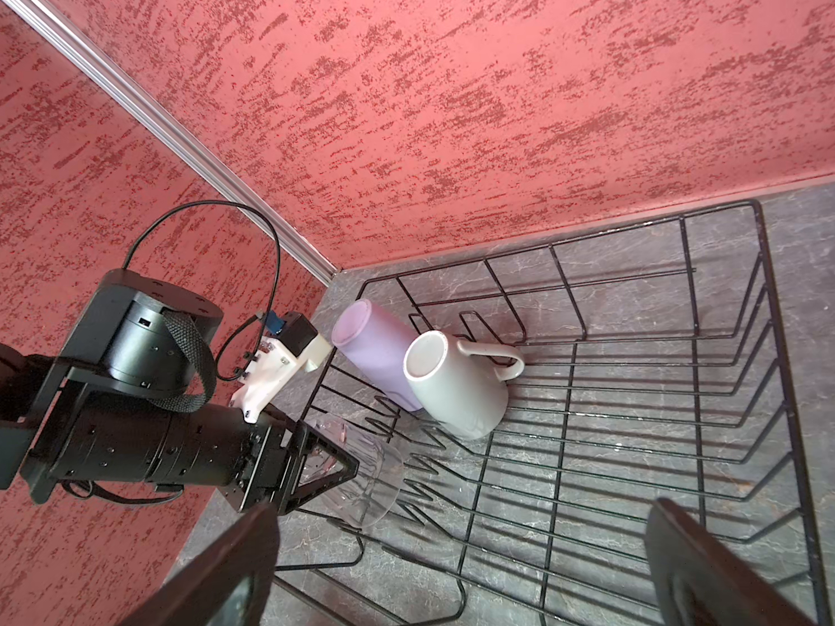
How far should you strafe to line up with the lilac tumbler? No need to be exact. left by 0.10 metres
What's the remaining forward stroke to the mug at (457, 383)? No need to be exact. 0.23 metres
Tool tip moves 0.17 metres along its heading. Still short of the lilac tumbler afterwards? (yes/no) yes
